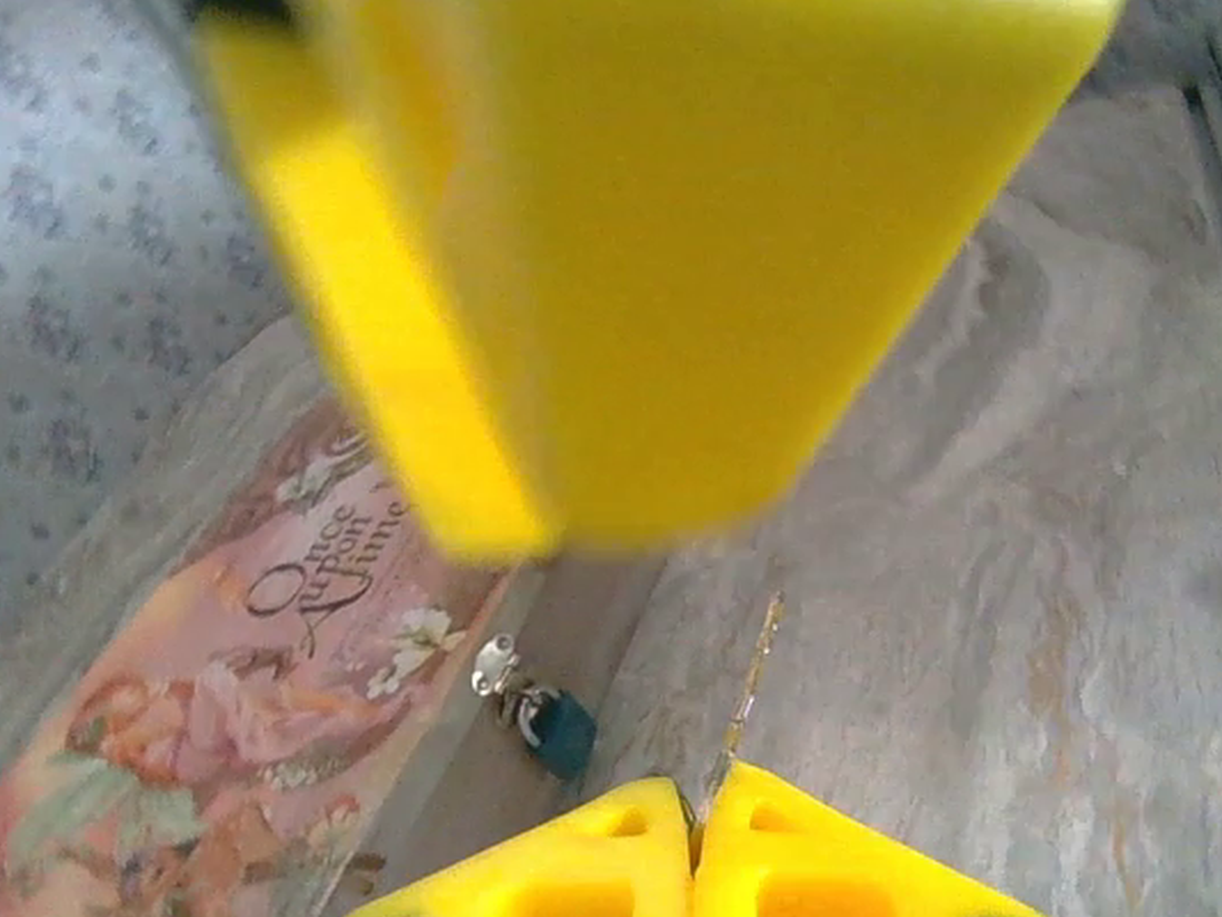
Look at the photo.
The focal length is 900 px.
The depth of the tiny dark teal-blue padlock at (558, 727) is 32 cm.
